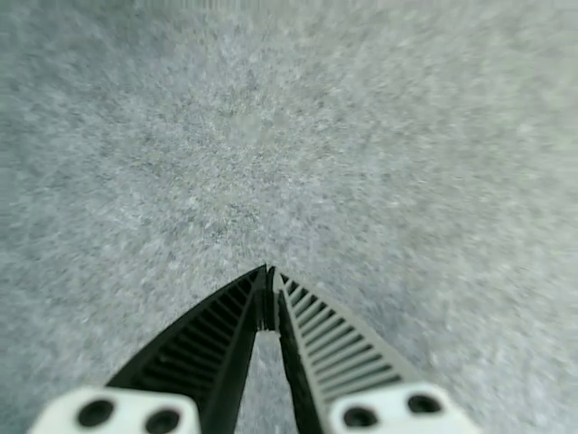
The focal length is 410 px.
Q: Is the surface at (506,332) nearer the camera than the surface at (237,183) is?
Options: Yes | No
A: No
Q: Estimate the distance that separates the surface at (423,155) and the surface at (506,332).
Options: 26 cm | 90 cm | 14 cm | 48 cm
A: 14 cm
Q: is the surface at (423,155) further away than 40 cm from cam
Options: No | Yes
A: No
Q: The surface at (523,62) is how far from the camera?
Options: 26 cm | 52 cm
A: 26 cm
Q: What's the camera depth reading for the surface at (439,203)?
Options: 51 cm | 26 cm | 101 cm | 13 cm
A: 26 cm
